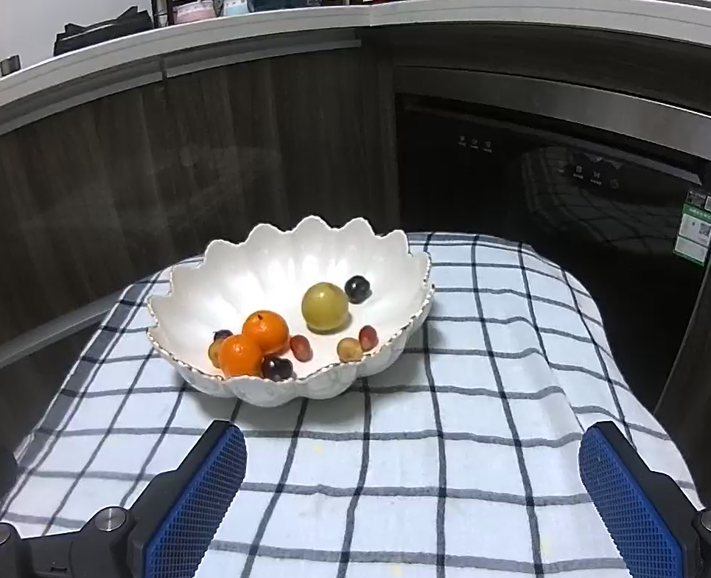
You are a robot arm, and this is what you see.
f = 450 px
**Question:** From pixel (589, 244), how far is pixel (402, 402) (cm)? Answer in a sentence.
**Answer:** From pixel (589, 244) to pixel (402, 402) it is 37 centimetres.

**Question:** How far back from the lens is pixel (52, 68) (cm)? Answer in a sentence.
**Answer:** In camera coordinates, pixel (52, 68) has a depth of 47 centimetres.

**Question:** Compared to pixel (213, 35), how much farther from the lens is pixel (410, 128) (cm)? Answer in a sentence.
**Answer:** Pixel (410, 128) sits deeper in the scene than pixel (213, 35), by 20 centimetres.

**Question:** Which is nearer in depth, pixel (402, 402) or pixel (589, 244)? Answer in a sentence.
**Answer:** Looking at pixel (402, 402) and pixel (589, 244), what sits nearer the lens is pixel (402, 402).

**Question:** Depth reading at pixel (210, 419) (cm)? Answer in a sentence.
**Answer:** The distance from the camera to pixel (210, 419) is 38 centimetres.

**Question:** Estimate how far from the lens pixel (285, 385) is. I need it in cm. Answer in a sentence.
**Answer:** The scene depth at pixel (285, 385) is 33 centimetres.

